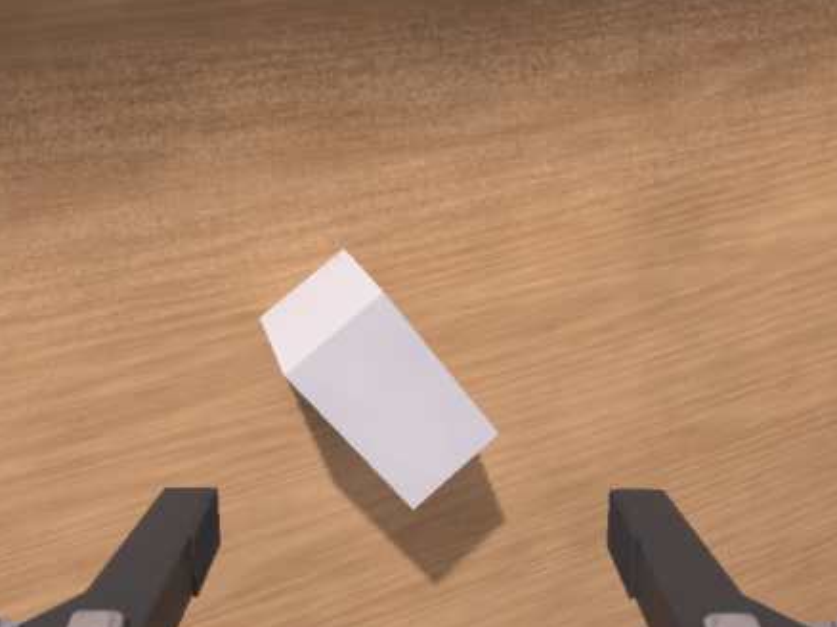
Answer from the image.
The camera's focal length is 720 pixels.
[request] In the image, to point at the block, up or down for the end effector?
[reply] up
[request] what correction lines the end effector up with pixel [581, 27]? horizontal and vertical
Answer in inches. Digits only. Use signs: + is left and down.
[reply] (-1.9, -3.7)
[request] Looking down the gripper's axis, how far ahead of the tips is the block? Answer in inches. Digits only.
[reply] 1.6
[request] How far in the gripper's pointing direction does pixel [581, 27] lie beyond the fingertips? Answer in inches. Digits only.
[reply] 3.5
